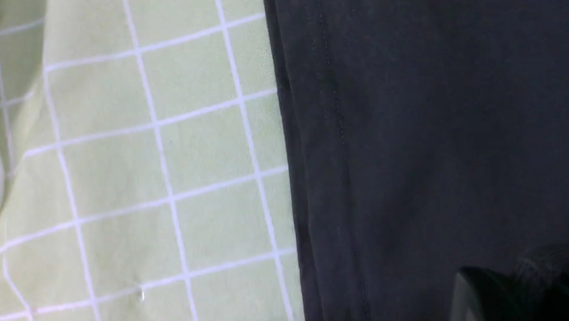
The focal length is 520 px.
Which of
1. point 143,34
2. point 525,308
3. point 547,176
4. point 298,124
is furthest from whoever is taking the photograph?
point 143,34

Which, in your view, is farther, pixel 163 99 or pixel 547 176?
pixel 163 99

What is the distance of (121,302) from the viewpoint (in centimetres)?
26.3

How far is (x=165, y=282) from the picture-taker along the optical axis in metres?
0.264

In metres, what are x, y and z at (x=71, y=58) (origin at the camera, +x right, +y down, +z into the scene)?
(-0.109, -0.052, 0.274)

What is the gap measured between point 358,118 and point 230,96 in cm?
6.6

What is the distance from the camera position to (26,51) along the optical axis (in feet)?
0.966

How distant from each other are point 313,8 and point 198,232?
0.125m

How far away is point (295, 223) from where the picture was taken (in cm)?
24.7

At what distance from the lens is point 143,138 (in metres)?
0.274

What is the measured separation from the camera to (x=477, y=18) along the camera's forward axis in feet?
0.792

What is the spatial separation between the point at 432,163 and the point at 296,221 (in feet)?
0.227

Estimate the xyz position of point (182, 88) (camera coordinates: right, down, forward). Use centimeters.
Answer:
(-5.3, -3.7, 27.3)

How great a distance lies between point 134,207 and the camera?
269 mm

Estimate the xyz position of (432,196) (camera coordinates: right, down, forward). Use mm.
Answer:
(67, 16, 230)

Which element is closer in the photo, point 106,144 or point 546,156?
point 546,156

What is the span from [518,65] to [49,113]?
0.747 feet

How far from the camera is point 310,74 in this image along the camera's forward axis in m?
0.255

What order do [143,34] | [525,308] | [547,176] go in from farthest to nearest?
[143,34] → [547,176] → [525,308]

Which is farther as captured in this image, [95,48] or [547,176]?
[95,48]

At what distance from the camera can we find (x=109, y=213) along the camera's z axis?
0.872ft

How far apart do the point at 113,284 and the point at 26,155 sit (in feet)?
0.266

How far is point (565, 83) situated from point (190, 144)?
0.180 m
